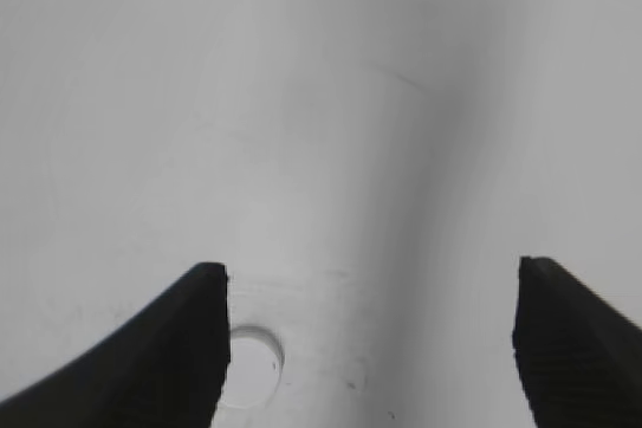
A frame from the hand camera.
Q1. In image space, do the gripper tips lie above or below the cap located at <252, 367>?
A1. The gripper tips appear above the cap located at <252, 367> in the image.

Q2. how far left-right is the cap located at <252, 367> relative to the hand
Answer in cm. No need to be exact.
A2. Approximately 6 cm left.

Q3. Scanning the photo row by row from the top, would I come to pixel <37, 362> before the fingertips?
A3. No.

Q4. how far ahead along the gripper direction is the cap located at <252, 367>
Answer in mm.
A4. The cap located at <252, 367> is 148 mm ahead.

